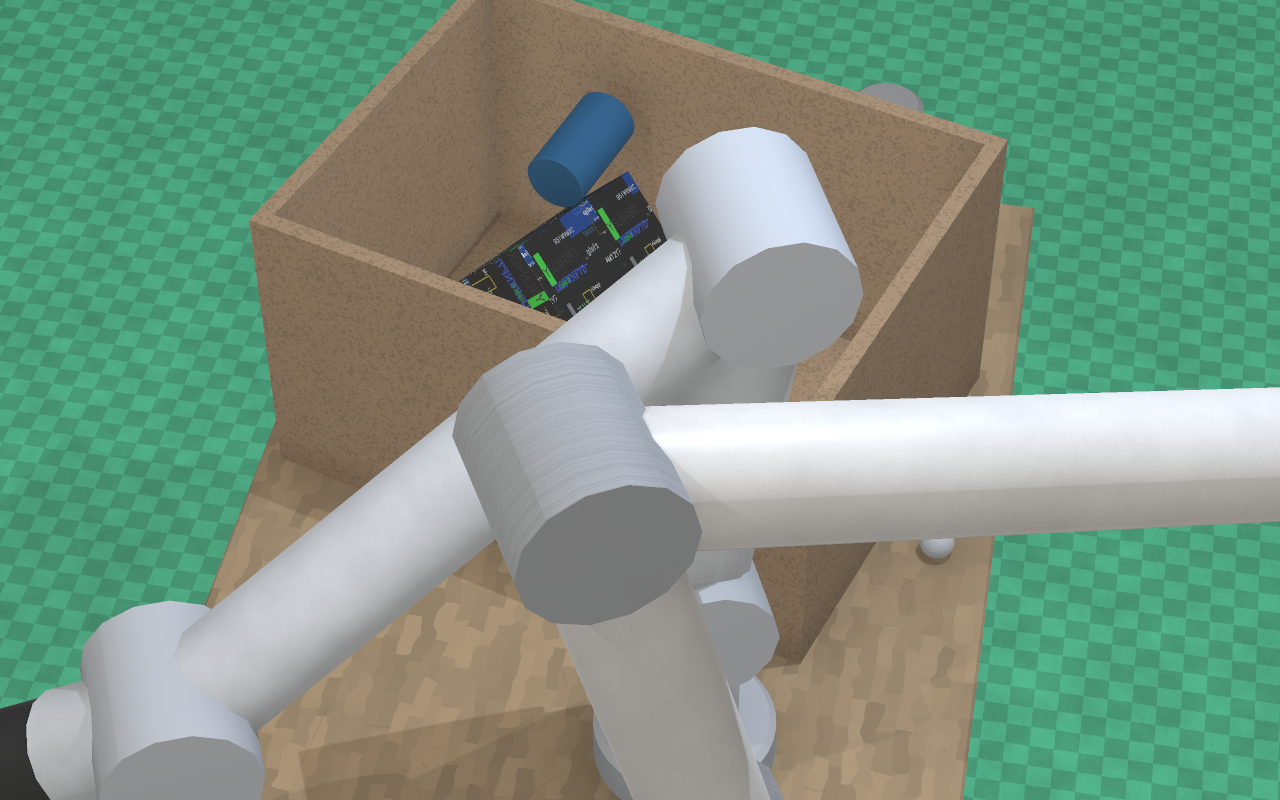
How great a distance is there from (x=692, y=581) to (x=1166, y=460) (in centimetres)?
34.2

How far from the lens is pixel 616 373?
125.9 centimetres

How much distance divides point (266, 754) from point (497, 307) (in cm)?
31.9

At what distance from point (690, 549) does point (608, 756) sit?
483 mm

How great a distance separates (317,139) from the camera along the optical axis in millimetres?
3288

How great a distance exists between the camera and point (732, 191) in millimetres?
1416

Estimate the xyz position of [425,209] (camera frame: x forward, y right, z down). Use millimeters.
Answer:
(1966, -153, -136)

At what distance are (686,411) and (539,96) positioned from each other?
0.77 metres

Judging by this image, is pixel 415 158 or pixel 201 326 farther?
pixel 201 326

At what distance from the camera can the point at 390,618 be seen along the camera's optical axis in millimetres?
1451

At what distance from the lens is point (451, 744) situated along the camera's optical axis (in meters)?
1.74

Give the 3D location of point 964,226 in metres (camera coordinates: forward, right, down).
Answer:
(1.790, 0.211, -0.113)

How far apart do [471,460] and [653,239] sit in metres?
0.70

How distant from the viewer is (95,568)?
2805mm

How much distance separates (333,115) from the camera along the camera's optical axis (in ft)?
10.89

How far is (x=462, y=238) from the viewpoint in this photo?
2.04 metres

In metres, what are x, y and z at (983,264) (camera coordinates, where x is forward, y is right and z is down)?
(1.871, 0.234, -0.092)

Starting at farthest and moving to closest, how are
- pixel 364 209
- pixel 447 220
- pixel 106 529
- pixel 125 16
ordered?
pixel 125 16
pixel 106 529
pixel 447 220
pixel 364 209

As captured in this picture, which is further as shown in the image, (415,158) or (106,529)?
(106,529)

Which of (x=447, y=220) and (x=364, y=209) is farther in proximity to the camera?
(x=447, y=220)

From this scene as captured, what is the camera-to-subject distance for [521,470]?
121.2 centimetres

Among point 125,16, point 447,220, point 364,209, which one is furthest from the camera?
point 125,16

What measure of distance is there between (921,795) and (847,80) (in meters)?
1.78
